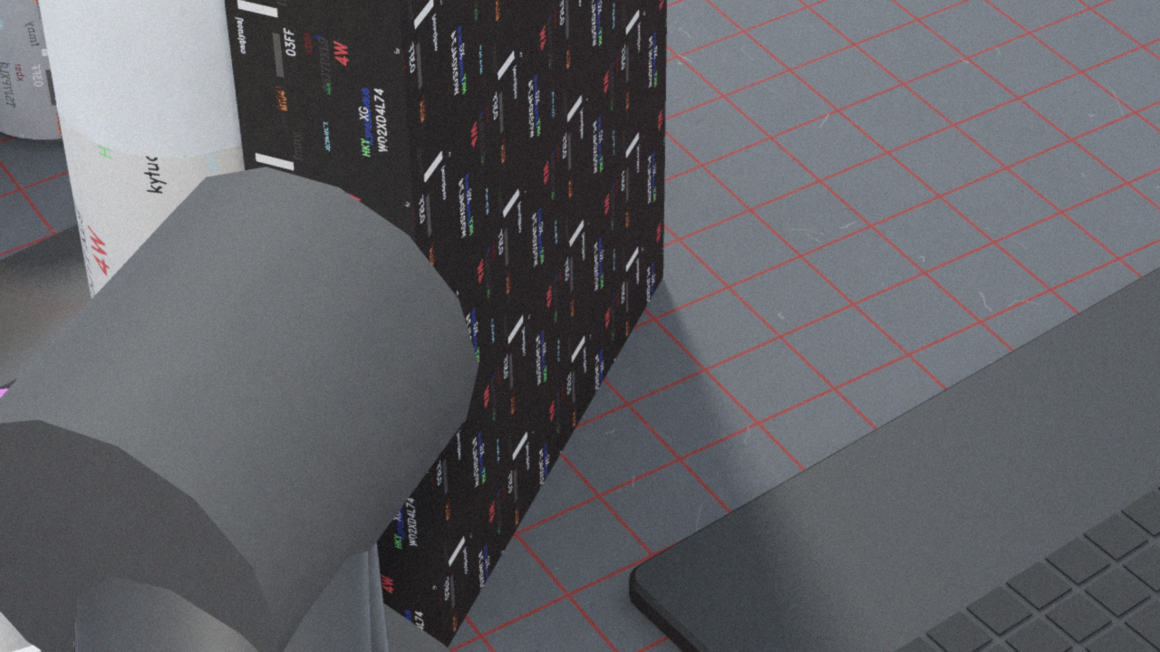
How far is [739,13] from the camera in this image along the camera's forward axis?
1189mm

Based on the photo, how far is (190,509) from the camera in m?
0.55

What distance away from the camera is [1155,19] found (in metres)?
1.18

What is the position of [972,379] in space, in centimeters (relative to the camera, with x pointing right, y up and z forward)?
(14.8, -2.0, 98.5)

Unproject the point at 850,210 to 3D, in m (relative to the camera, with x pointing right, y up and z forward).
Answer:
(0.112, 0.048, 1.081)

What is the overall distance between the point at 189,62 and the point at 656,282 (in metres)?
0.27

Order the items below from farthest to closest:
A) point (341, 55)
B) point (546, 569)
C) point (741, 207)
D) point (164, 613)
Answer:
1. point (741, 207)
2. point (546, 569)
3. point (341, 55)
4. point (164, 613)

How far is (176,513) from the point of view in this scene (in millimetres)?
554

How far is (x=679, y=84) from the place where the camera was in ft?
3.77

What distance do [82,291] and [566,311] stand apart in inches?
8.53

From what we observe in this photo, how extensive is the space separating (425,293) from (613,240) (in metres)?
0.36

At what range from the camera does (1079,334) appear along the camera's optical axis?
1.00 m

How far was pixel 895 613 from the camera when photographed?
0.90 m

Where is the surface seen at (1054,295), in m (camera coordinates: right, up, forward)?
(0.189, 0.012, 1.039)

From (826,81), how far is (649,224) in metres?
0.17

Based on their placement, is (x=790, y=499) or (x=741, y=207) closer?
(x=790, y=499)

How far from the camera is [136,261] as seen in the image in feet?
1.99

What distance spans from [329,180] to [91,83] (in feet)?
0.39

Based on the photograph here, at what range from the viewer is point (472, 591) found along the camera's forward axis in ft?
2.99

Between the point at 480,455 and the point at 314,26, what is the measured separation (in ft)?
0.65

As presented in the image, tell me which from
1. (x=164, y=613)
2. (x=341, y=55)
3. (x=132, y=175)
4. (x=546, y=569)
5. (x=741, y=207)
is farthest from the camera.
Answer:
(x=741, y=207)

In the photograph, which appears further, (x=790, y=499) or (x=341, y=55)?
(x=790, y=499)

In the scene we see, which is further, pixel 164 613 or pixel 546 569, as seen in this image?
pixel 546 569
